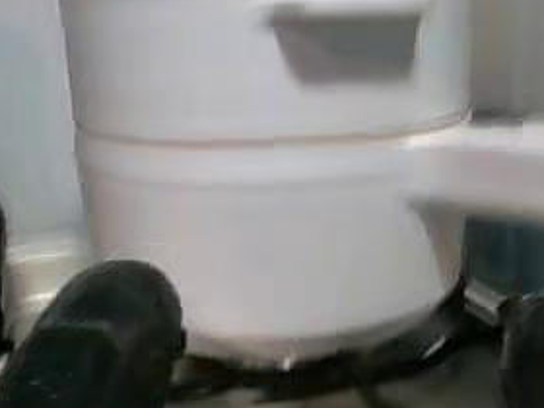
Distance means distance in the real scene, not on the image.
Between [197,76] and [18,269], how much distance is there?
24.3cm

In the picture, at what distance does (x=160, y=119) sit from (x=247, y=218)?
5.0 cm

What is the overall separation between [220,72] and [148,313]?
8.32 inches

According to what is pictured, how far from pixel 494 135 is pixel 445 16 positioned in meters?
0.05

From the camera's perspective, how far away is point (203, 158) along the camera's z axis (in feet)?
0.98

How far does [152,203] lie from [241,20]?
0.258ft

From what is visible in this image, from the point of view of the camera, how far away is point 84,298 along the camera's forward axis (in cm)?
8.5

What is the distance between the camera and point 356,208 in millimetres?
303

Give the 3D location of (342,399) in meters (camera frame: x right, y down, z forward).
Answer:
(0.031, 0.085, 0.341)

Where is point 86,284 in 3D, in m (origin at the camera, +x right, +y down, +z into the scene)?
(-0.021, 0.009, 0.089)

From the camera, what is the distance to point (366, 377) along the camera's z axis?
331 mm

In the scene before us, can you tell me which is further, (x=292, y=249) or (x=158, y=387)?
(x=292, y=249)

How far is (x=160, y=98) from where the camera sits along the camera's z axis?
29.9cm

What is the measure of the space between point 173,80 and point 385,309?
12.4 cm

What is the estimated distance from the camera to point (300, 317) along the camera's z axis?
0.31 meters

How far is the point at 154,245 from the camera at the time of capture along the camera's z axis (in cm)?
31.2

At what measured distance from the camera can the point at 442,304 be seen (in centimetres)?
35.5

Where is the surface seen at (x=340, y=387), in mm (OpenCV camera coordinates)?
(29, 78, 329)

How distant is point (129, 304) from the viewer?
0.280ft
